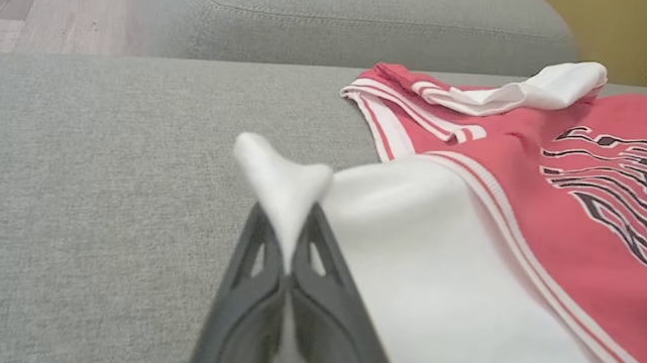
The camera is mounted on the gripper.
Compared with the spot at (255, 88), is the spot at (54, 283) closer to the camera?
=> Yes
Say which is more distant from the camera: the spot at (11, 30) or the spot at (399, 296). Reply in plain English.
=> Of the spot at (11, 30) and the spot at (399, 296), the one sitting further away is the spot at (11, 30).
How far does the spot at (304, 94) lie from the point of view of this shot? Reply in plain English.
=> The image puts the spot at (304, 94) at a depth of 31.9 centimeters.
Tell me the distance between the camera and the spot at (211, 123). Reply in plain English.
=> The image puts the spot at (211, 123) at a depth of 26.9 centimeters.
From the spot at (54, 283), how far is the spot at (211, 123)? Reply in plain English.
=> A straight line from the spot at (54, 283) to the spot at (211, 123) would be 12.5 centimeters long.
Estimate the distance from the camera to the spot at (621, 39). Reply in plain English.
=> From the look of it, the spot at (621, 39) is 69.3 centimeters from the camera.
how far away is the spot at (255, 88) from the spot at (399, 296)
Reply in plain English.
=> Taking depth into account, the spot at (399, 296) and the spot at (255, 88) are 22.2 centimeters apart.
